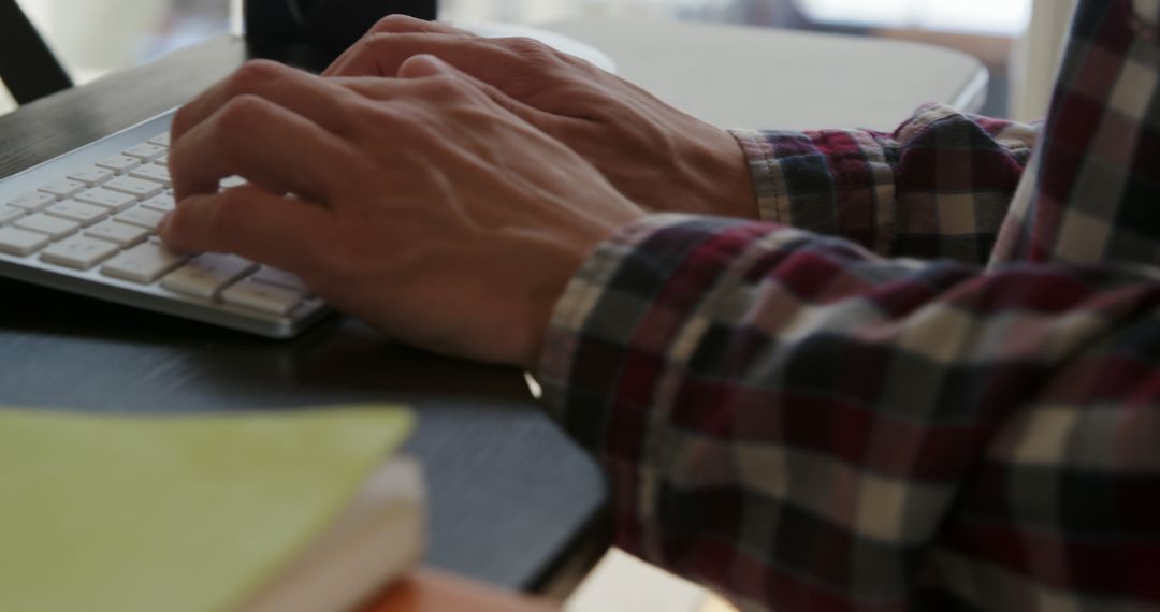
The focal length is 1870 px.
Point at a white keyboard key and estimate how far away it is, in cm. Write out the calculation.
Pixel: (207, 275)
Opposite edges: (161, 286), (255, 263)
Span in the image = √((255 - 161)² + (286 - 263)²) = 97 px
Actual span ≈ 1.9 cm
Distance = focal length × actual span / span in the image = 1870 × 1.9 / 97 = 36.6 cm
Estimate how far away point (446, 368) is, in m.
0.362
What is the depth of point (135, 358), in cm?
35.9
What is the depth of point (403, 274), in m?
0.364
